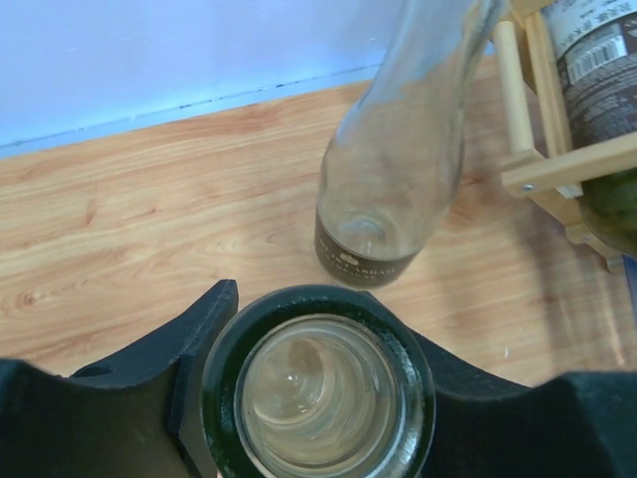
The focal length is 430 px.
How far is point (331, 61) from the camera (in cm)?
45.3
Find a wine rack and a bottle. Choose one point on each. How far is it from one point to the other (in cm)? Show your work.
Wine rack: pixel (544, 178), depth ≈ 22.2 cm
Bottle: pixel (392, 156), depth ≈ 20.3 cm
Difference in the image plane ≈ 8.4 cm
Depth difference = 22.2 - 20.3 = 1.9 cm
Total distance = sqrt(difference in the image plane^2 + depth difference^2) = sqrt(8.4^2 + 1.9^2) = 8.6 cm
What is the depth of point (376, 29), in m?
0.426
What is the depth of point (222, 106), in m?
0.439
